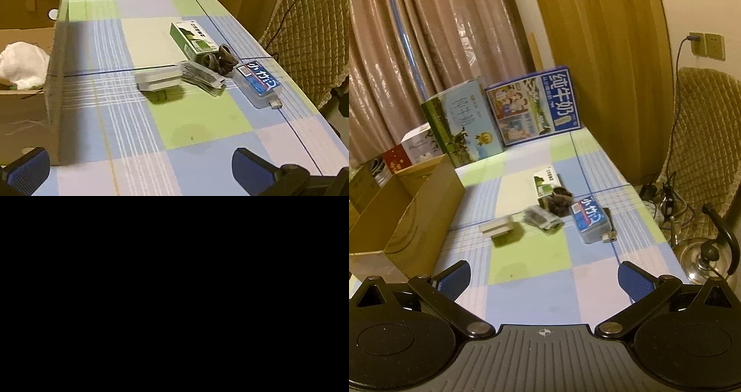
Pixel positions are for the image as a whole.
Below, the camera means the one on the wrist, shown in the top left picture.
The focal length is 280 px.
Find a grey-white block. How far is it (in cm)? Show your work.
Location: (159, 78)
Edges: (136, 83), (182, 74)
Apparent size = √((182 − 136)² + (83 − 74)²) = 47 px
True size ≈ 7.2 cm
Depth = focal length × true size / apparent size = 280 × 7.2 / 47 = 42.9 cm
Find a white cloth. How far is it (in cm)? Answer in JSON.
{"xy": [20, 65], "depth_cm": 40.3}
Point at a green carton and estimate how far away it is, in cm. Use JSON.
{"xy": [192, 37], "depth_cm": 53.3}
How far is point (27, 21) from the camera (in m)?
0.541
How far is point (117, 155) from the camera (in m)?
0.356
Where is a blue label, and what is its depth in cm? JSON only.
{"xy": [259, 82], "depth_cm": 44.5}
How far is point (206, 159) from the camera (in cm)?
36.5
